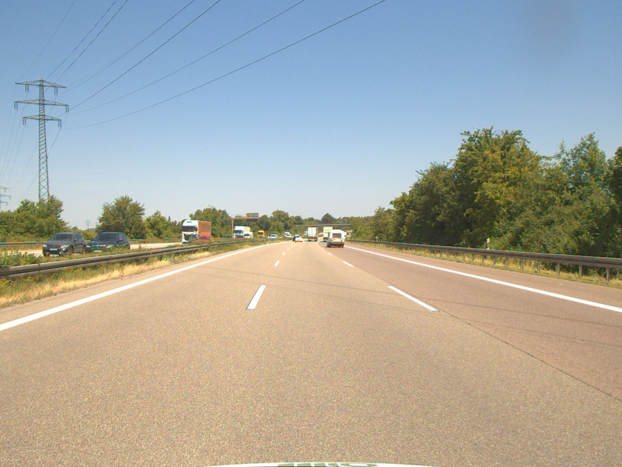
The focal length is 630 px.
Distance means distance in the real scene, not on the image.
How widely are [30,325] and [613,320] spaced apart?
1004 cm

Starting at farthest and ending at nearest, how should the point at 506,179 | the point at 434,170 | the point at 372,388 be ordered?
1. the point at 434,170
2. the point at 506,179
3. the point at 372,388

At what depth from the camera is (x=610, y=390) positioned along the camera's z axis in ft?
20.3

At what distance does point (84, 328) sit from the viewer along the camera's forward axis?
1000 cm

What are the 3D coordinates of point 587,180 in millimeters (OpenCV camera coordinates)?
(15958, -2909, 36621)

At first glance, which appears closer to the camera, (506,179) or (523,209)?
(523,209)

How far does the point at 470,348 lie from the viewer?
330 inches

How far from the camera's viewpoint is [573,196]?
1400 inches

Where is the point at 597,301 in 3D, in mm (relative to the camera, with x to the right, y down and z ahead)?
(6600, 1499, 14675)

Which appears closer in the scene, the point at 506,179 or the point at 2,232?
the point at 506,179

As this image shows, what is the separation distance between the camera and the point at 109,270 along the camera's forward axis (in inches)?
926

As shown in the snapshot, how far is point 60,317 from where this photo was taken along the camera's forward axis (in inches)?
454

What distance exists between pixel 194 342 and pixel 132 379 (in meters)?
2.15

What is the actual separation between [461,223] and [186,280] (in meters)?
39.2

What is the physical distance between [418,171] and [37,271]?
173 feet

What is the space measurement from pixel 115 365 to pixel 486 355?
4532 mm

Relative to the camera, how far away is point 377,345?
28.1 ft

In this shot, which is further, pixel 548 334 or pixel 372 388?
pixel 548 334

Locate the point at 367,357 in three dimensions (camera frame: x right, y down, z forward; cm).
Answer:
(69, 146, 774)

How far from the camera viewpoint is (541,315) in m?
11.9

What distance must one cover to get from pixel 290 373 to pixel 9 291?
1001cm

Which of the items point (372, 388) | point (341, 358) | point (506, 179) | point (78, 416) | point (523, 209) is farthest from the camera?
point (506, 179)

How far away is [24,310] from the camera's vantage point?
40.2 ft
